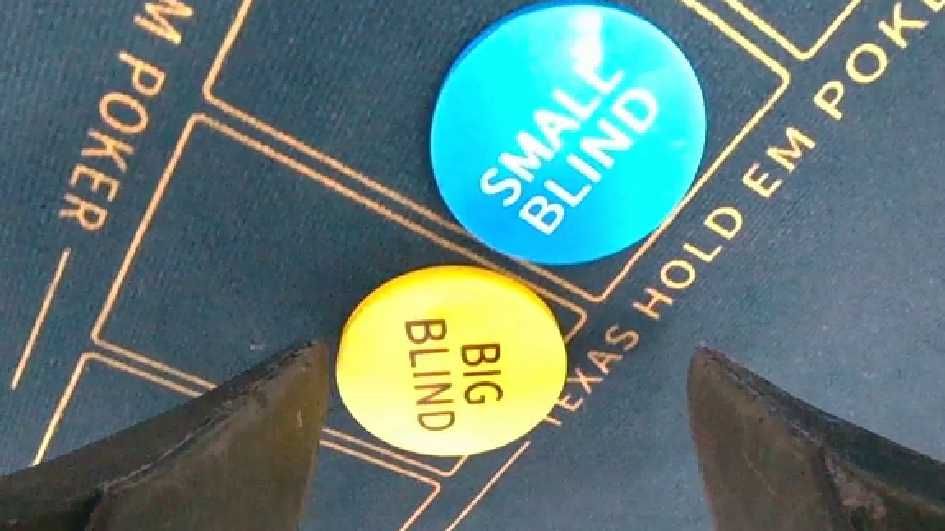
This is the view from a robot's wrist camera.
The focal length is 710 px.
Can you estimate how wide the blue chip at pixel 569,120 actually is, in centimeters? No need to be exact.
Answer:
5 cm
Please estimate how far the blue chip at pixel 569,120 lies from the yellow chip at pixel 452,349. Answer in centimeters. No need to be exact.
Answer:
6 cm
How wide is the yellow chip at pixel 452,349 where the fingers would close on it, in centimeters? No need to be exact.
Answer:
5 cm
